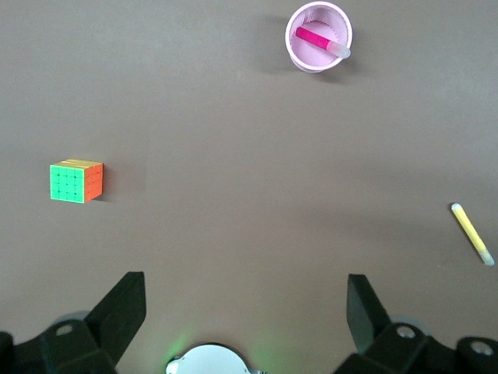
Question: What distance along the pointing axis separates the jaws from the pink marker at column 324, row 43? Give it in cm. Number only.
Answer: 34.0

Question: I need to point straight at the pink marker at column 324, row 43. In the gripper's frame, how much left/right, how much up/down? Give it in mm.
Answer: right 91 and up 205

